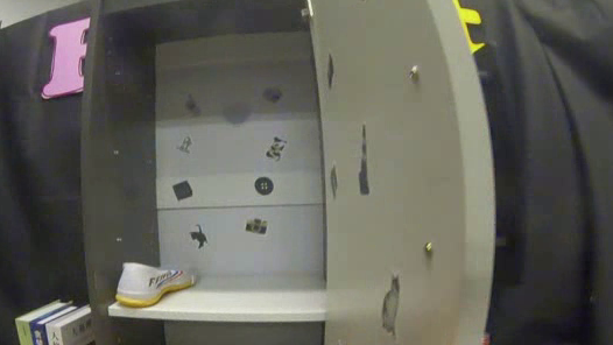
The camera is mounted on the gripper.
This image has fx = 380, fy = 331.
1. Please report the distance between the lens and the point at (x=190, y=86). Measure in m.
0.795 m
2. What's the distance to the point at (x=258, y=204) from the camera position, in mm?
757 mm
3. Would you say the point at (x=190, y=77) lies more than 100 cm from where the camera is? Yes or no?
No
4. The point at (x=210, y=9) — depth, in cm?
62.5 cm
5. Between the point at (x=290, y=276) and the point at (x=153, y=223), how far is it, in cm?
29.4 cm
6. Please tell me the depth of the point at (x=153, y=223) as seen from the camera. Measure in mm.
696 mm
